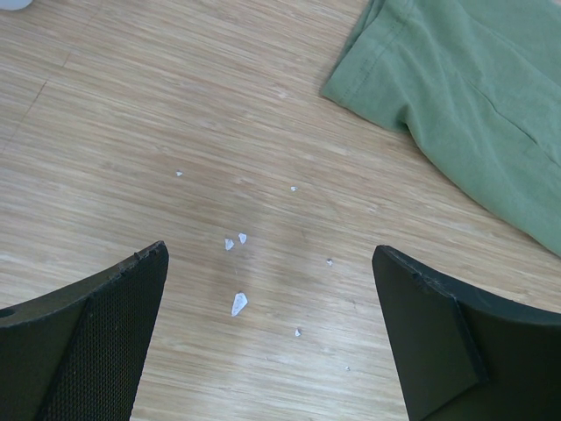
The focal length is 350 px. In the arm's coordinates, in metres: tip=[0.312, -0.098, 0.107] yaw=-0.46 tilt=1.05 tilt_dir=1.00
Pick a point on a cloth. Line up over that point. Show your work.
Cloth: at (460, 74)
Going straight down, the gripper lands at: (248, 260)
Gap right in the image ≈ 0.179 m
Gap up in the image ≈ 0.158 m
Image right, in the arm's axes = (cos(yaw), sin(yaw)) = (cos(-0.46), sin(-0.46)) = (0.896, -0.444)
Image up, in the arm's axes = (-sin(yaw), cos(yaw)) = (0.444, 0.896)
Move = gap right · image right + gap up · image up = 0.179 · (0.896, -0.444) + 0.158 · (0.444, 0.896) = (0.231, 0.062) m
Target = tip + move = (0.312, -0.098) + (0.231, 0.062) = (0.543, -0.036) m
Distance to move = √(0.231² + 0.062²) = 0.239 m
Already lined up (within 0.02 m)? 0.239 ≥ 0.02, so no
